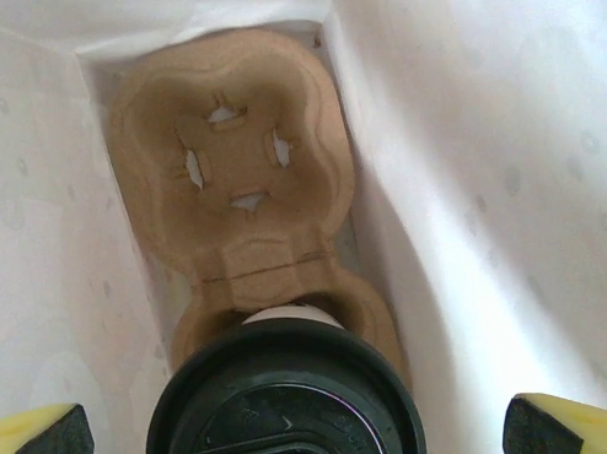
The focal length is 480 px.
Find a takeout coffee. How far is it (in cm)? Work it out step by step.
Location: (285, 419)
Opposite edges: (151, 422), (420, 422)
Size in pixels = 420 - 151 = 269 px
Actual size: about 8.2 cm
Depth = focal length * actual size / size in pixels = 480 * 8.2 / 269 = 14.6 cm
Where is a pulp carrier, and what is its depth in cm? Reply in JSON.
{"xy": [230, 173], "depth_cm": 24.9}
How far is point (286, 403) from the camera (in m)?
0.138
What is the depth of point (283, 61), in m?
0.212
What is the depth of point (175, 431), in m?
0.141
